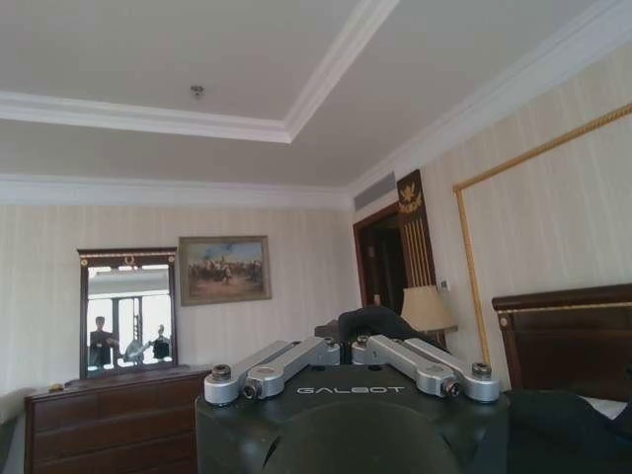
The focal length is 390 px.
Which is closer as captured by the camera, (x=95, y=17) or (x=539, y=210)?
(x=95, y=17)

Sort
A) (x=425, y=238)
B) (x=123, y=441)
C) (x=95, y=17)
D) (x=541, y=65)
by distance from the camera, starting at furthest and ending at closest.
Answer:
(x=425, y=238) > (x=123, y=441) > (x=541, y=65) > (x=95, y=17)

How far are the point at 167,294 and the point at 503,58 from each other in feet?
9.53

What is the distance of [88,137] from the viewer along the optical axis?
2.51 m

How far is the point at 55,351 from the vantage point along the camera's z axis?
285.9 cm

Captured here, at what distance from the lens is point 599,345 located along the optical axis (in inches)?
71.52

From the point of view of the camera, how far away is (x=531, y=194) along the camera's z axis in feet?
7.12

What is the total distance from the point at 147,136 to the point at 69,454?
6.799ft

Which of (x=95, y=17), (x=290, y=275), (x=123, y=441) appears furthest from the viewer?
(x=290, y=275)

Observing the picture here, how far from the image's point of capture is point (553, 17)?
185.2 centimetres

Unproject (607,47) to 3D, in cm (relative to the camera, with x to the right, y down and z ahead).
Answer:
(135.5, -90.9, 180.7)

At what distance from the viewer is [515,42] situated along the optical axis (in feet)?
6.62

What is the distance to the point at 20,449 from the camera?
2.50 metres

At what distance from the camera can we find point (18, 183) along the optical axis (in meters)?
2.98

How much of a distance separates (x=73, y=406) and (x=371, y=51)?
9.060 feet

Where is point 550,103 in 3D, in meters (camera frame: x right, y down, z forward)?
(1.244, -0.744, 2.066)

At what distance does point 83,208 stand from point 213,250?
1082 millimetres

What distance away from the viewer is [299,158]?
10.549 ft

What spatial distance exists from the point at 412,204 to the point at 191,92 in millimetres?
1816

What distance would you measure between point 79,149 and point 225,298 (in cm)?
160.1

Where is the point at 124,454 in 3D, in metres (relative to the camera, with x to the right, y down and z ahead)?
(-1.250, 1.378, 2.500)

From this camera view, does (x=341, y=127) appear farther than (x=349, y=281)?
No
